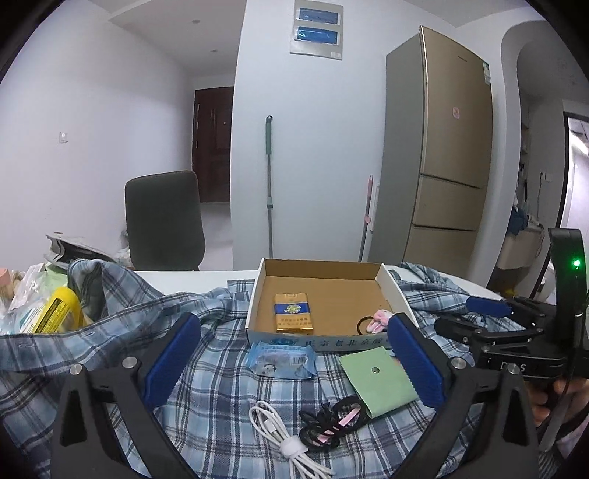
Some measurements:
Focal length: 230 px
[request] If I'm looking through this camera, how far away is the mop at (270,184)?
A) 198.6 centimeters
B) 135.3 centimeters
[reply] B
[request] Work out how far the blue wipes pack at (282,359) is from the green pouch at (379,381).
A) 12.1 centimeters
B) 20.1 centimeters
C) 33.3 centimeters
D) 55.2 centimeters
[reply] A
[request] From where the camera stands, is the orange cigarette pack at (293,312) or the dark chair at (163,221) closer?
A) the orange cigarette pack
B) the dark chair
[reply] A
[request] Tell me how much more distant the fridge at (442,147) is than the green pouch at (379,381).
A) 133.8 centimeters
B) 61.9 centimeters
[reply] B
